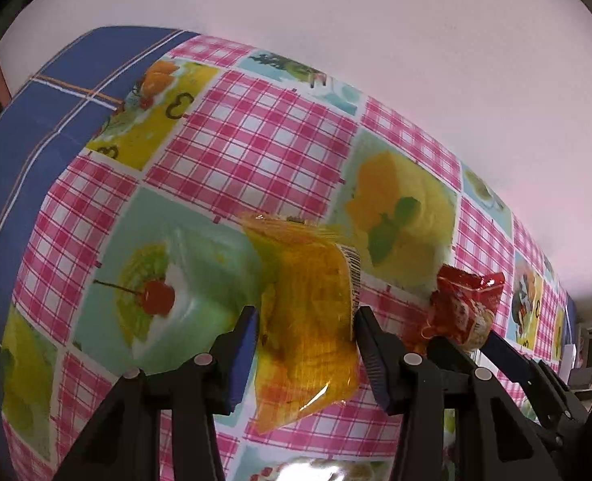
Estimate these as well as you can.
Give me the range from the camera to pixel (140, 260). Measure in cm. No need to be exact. The depth is 13 cm.
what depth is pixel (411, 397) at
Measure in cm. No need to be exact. Pixel (411, 397) sits about 5 cm away.
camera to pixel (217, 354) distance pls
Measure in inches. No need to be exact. About 3 in.
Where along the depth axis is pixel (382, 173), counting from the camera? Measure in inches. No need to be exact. The depth is 7 in.
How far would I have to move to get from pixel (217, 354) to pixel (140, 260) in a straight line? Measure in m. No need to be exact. approx 0.09 m
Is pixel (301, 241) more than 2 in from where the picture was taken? Yes.
